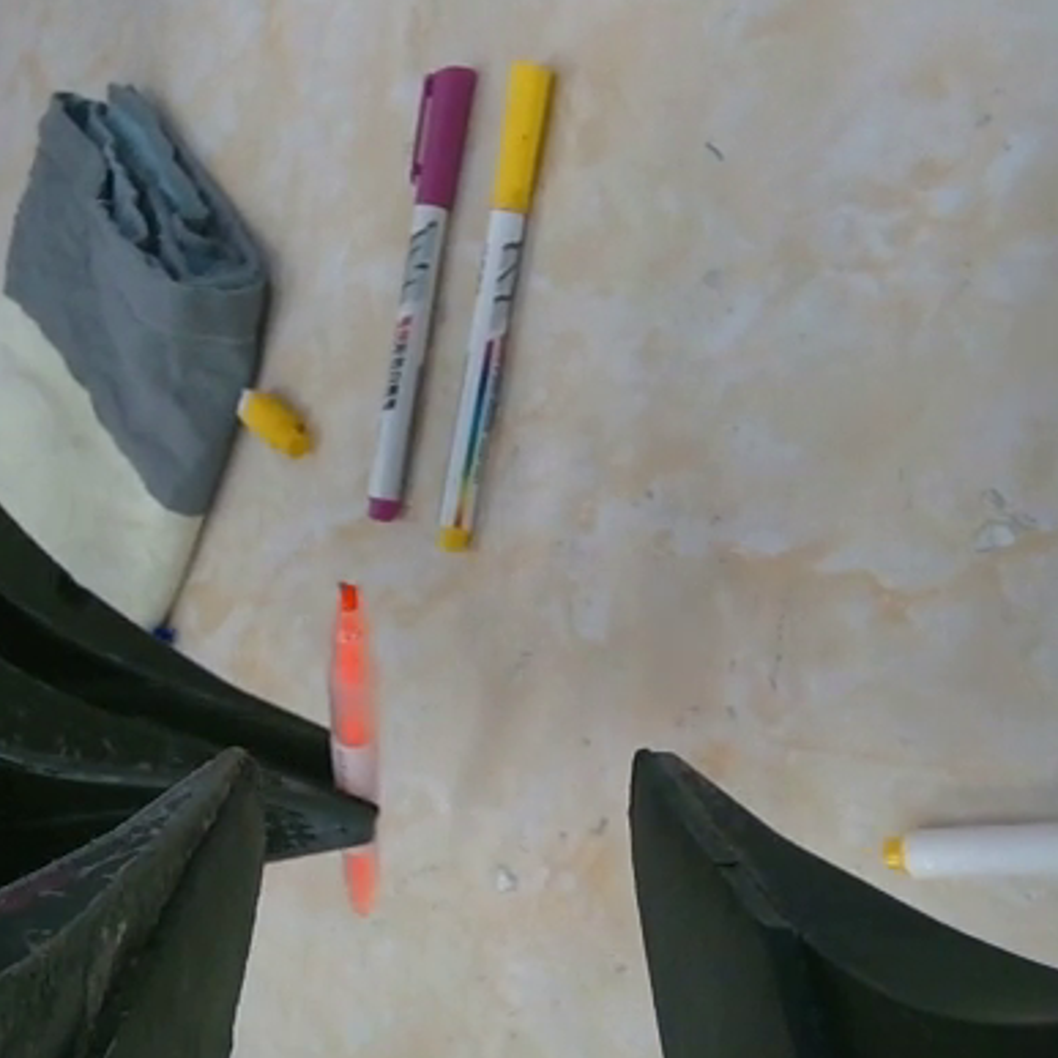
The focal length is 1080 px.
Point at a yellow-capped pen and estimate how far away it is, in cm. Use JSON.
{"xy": [529, 80], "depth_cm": 29.7}
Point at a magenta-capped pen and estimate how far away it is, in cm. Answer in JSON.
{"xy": [444, 107], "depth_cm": 32.5}
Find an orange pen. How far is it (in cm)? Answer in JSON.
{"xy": [348, 682], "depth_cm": 21.3}
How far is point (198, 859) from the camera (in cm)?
11.2
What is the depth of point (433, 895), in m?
0.345
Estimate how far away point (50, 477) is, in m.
0.515
